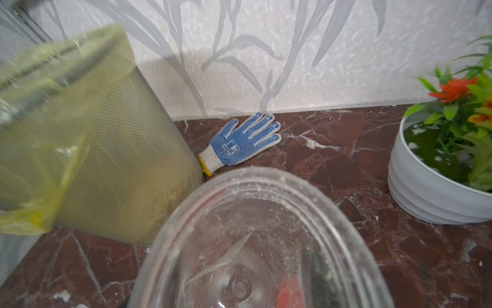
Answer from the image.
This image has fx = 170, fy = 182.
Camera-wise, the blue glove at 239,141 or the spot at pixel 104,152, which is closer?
the spot at pixel 104,152
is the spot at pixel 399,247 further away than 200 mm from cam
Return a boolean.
true
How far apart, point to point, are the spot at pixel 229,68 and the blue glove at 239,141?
177 mm
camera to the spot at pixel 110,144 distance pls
199 mm
